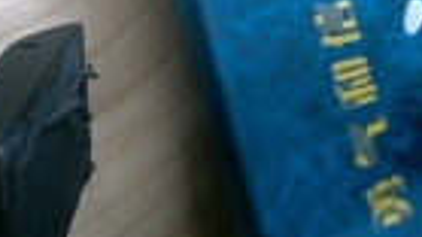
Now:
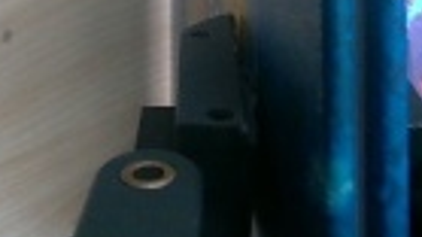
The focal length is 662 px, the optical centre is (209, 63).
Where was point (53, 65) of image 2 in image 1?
out of view
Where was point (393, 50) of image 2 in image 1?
moved
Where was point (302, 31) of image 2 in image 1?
moved
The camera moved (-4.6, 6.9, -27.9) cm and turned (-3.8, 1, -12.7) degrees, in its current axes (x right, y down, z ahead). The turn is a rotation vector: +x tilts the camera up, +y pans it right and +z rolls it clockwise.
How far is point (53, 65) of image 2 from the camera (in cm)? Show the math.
Same point in image 1: out of view, so can't triangulate
Depth by eye ≈ 33.2 cm
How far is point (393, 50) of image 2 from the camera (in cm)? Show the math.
Same point in image 1: it moved, so can't triangulate
Depth by eye ≈ 6.3 cm
